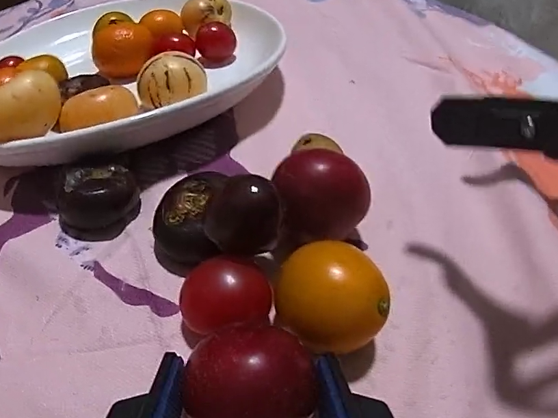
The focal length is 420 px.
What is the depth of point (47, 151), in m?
0.176
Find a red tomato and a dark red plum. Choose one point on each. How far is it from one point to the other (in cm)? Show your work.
Red tomato: at (226, 294), depth ≈ 13.4 cm
Dark red plum: at (251, 389), depth ≈ 10.3 cm
Gap across the image ≈ 2.3 cm
Depth gap = 13.4 - 10.3 = 3.1 cm
Distance = √(gap across the image² + depth gap²) = √(2.3² + 3.1²) = 3.9 cm
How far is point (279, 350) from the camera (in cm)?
10.9
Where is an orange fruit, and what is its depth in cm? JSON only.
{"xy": [331, 295], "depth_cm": 12.2}
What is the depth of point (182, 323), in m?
0.152
